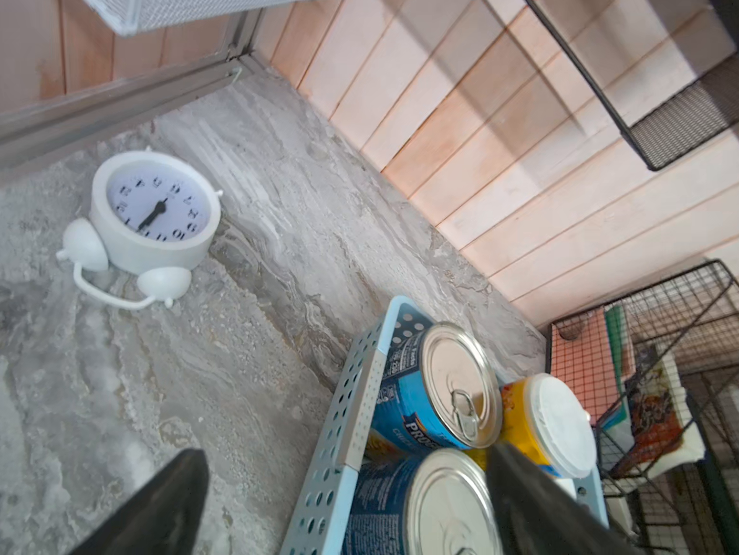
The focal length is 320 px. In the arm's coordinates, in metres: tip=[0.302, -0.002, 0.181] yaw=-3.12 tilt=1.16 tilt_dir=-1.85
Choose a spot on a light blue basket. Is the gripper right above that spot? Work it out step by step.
Light blue basket: at (315, 532)
Spot straight below the gripper: (202, 484)
Gap right in the image: about 0.058 m
Gap up in the image: about -0.023 m
Image right, in the arm's axes = (cos(yaw), sin(yaw)) = (cos(-3.12), sin(-3.12)) = (-1.000, -0.022)
Image up, in the arm's axes = (-sin(yaw), cos(yaw)) = (0.022, -1.000)
Move = gap right * image right + gap up * image up = 0.058 * (-1.000, -0.022) + (-0.023) * (0.022, -1.000) = (-0.059, 0.022) m
Goal = tip + move = (0.302, -0.002) + (-0.059, 0.022) = (0.243, 0.020) m
Length of the move = sqrt((-0.059)^2 + 0.022^2) = 0.063 m
Lined up (within 0.02 m)? 0.063 >= 0.02, so no
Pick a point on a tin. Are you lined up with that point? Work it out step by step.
Tin: at (420, 504)
Spot straight below the gripper: (202, 484)
Gap right in the image: about 0.095 m
Gap up in the image: about -0.011 m
Image right, in the arm's axes = (cos(yaw), sin(yaw)) = (cos(-3.12), sin(-3.12)) = (-1.000, -0.022)
Image up, in the arm's axes = (-sin(yaw), cos(yaw)) = (0.022, -1.000)
Move = gap right * image right + gap up * image up = 0.095 * (-1.000, -0.022) + (-0.011) * (0.022, -1.000) = (-0.095, 0.009) m
Goal = tip + move = (0.302, -0.002) + (-0.095, 0.009) = (0.207, 0.007) m
Length of the move = sqrt((-0.095)^2 + 0.009^2) = 0.095 m
Lined up (within 0.02 m)? 0.095 >= 0.02, so no
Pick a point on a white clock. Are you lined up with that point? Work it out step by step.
White clock: at (150, 225)
Spot straight below the gripper: (202, 484)
Gap right in the image: about -0.082 m
Gap up in the image: about 0.150 m
Image right, in the arm's axes = (cos(yaw), sin(yaw)) = (cos(-3.12), sin(-3.12)) = (-1.000, -0.022)
Image up, in the arm's axes = (-sin(yaw), cos(yaw)) = (0.022, -1.000)
Move = gap right * image right + gap up * image up = -0.082 * (-1.000, -0.022) + 0.150 * (0.022, -1.000) = (0.085, -0.148) m
Goal = tip + move = (0.302, -0.002) + (0.085, -0.148) = (0.387, -0.150) m
Length of the move = sqrt(0.085^2 + (-0.148)^2) = 0.171 m
Lined up (within 0.02 m)? 0.171 >= 0.02, so no
